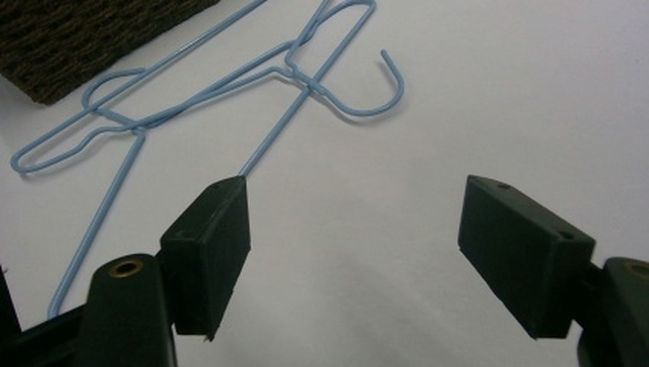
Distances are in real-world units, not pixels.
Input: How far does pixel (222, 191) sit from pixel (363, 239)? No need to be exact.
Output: Straight line: 11 cm.
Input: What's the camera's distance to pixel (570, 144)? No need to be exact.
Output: Around 19 cm.
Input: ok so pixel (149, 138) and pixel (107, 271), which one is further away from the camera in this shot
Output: It would be pixel (149, 138).
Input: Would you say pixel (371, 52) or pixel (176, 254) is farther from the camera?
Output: Pixel (371, 52) sits farther back.
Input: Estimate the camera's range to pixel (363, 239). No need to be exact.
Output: It's 18 cm away.
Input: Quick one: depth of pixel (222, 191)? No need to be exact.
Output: Roughly 9 cm.
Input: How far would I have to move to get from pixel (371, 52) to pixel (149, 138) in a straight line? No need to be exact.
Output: Around 18 cm.
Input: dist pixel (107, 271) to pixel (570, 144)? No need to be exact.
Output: roughly 22 cm
